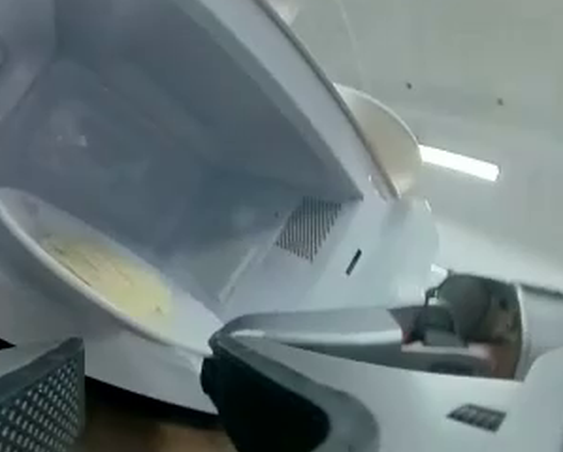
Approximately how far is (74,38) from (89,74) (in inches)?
2.73

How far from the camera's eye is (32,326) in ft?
0.321

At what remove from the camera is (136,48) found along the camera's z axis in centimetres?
18.7

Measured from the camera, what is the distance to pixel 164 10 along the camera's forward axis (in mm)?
129

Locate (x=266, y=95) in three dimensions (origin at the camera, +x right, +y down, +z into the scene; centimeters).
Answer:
(-0.6, -8.3, 17.6)

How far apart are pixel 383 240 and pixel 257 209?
124 millimetres

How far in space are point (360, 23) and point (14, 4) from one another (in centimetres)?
342.2

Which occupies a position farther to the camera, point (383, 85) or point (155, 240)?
point (383, 85)

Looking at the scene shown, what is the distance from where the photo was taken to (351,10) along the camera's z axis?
2613mm

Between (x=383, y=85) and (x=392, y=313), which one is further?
(x=383, y=85)

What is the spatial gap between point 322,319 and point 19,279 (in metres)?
0.138

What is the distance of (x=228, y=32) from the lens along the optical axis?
134 millimetres

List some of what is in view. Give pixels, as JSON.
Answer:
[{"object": "plate", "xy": [93, 272]}]

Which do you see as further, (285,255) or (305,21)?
(305,21)

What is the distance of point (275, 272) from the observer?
0.257m

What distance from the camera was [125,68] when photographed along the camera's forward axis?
0.821 feet

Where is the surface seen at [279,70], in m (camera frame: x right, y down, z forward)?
(0.004, -0.090, 0.159)

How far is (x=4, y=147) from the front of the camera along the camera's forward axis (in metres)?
0.215
